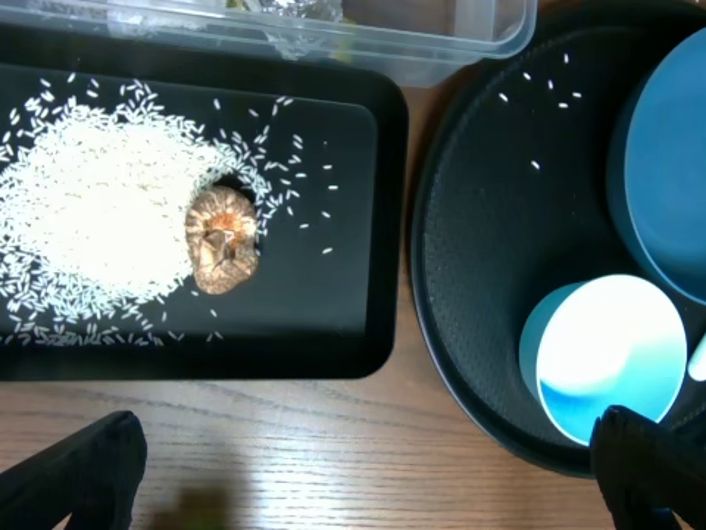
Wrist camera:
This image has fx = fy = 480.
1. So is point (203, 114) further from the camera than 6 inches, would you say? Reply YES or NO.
YES.
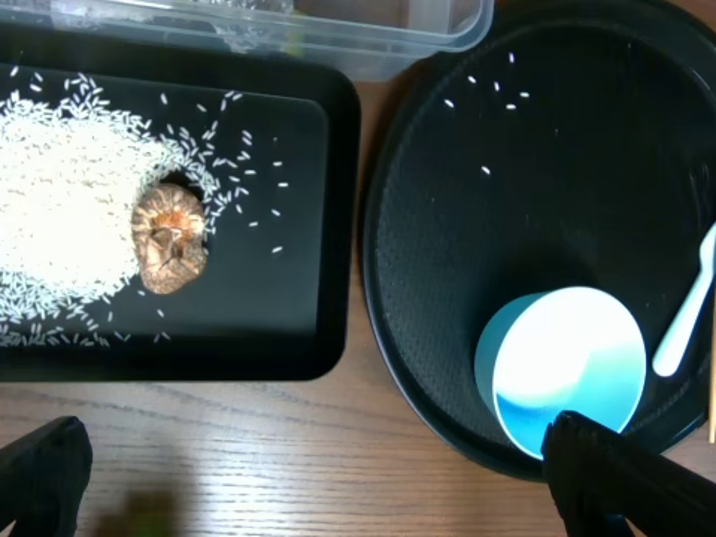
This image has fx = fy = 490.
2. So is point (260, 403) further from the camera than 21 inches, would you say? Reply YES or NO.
NO.
